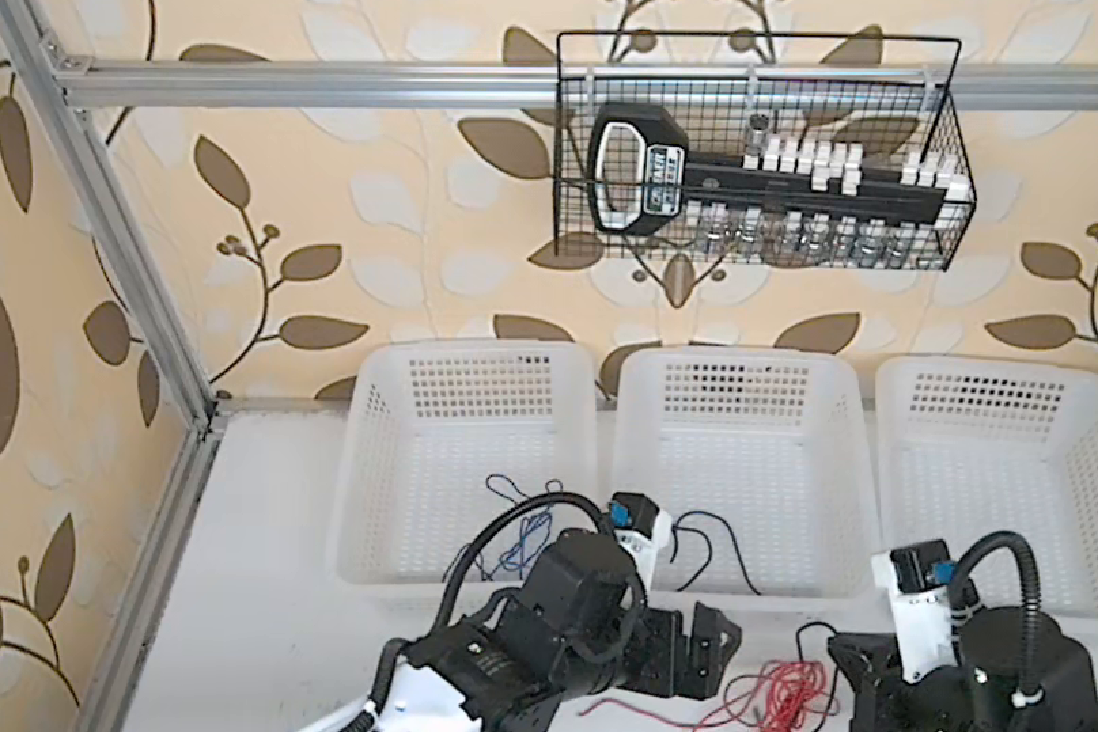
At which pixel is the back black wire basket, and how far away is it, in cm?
(671, 145), 83.2 cm
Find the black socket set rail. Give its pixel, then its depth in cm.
(646, 174), 85.5 cm
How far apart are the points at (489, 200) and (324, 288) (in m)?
0.230
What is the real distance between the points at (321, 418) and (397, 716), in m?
0.748
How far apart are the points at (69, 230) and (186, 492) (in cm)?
33.0
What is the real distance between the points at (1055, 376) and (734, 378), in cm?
35.5
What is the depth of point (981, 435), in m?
1.153
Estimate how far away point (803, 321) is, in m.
1.162
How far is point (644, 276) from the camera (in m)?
1.113
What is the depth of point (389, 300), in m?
1.147
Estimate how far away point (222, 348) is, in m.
1.200
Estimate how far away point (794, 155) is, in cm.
83.1
